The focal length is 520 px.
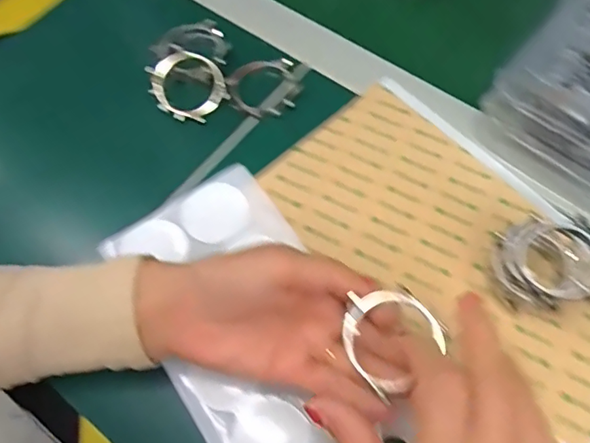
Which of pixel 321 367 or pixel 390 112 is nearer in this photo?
pixel 321 367

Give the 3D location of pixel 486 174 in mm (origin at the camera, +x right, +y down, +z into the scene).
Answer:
(133, -33, 358)

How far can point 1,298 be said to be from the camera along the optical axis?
276 millimetres

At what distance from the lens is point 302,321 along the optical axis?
0.887 feet

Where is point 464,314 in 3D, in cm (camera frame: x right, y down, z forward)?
(7.9, 4.3, 24.0)

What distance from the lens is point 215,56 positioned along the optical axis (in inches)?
15.54

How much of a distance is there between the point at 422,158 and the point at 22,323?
268 millimetres

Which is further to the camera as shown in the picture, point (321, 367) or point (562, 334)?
point (562, 334)

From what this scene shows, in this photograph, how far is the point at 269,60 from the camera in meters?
0.401

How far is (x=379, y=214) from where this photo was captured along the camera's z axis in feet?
1.137

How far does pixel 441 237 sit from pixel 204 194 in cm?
16.1

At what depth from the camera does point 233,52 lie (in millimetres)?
402

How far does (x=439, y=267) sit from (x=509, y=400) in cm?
12.8

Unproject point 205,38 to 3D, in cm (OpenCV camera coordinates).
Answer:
(-7.1, -14.6, 41.6)

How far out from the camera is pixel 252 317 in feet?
0.877

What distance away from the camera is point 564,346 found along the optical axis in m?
0.307

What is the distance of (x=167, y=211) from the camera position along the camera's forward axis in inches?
14.05

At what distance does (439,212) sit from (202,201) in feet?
0.527

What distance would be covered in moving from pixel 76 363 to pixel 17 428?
37.11 inches

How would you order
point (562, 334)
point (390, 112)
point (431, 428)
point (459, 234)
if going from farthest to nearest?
point (390, 112) → point (459, 234) → point (562, 334) → point (431, 428)

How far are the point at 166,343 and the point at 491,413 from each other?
160mm

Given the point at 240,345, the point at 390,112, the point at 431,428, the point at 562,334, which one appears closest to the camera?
the point at 431,428

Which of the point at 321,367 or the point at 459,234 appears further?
the point at 459,234
